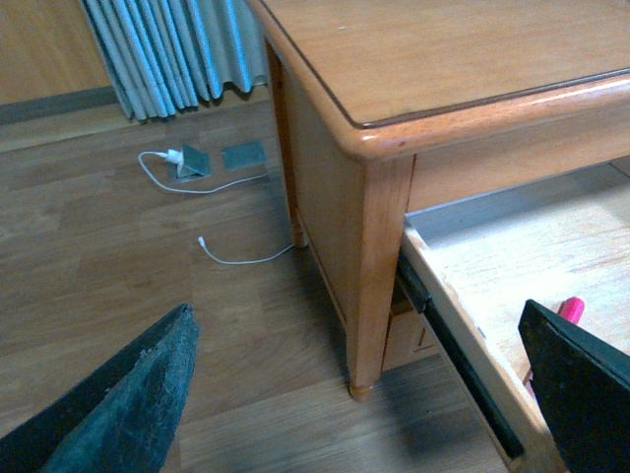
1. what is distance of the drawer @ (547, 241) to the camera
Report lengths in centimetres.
43.2
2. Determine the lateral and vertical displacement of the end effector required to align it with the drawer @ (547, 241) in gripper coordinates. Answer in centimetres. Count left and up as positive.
-25.0, -14.7
